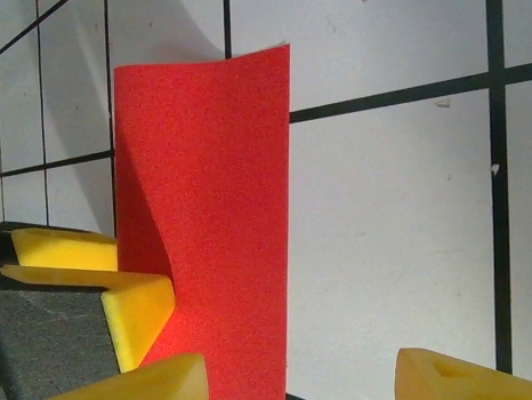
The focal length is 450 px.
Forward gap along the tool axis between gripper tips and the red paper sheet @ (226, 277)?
8.0 centimeters.
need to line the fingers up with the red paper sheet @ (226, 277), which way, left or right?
Left.
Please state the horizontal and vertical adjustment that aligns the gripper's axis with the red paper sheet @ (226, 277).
Left 2.7 centimeters and down 3.2 centimeters.
